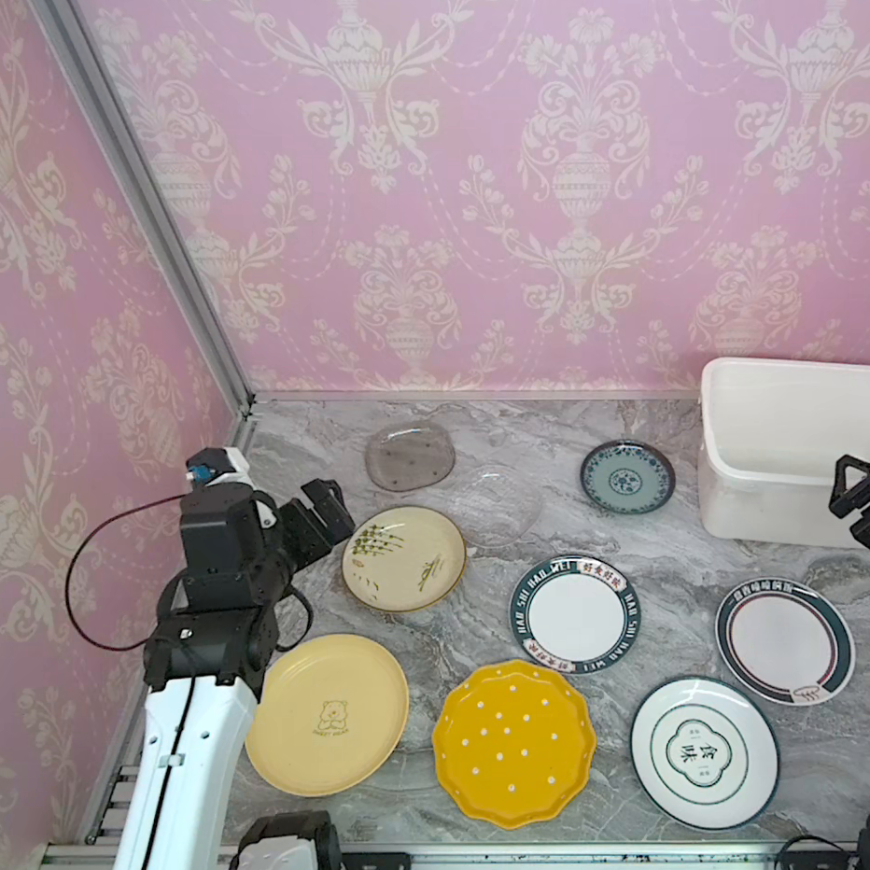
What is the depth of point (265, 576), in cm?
60.9
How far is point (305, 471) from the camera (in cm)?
113.7
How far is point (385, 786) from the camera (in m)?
0.827
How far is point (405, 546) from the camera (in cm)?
102.9
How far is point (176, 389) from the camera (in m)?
1.070
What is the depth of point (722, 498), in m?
0.961
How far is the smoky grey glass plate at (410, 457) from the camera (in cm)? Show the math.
Physical span: about 14.6 cm
Edges: (365, 457), (455, 457)
Apparent span = 455 - 365 = 90 px
Focal length: about 690 px
Distance from the camera = focal length * physical span / apparent span = 690 * 14.6 / 90 = 111.9 cm
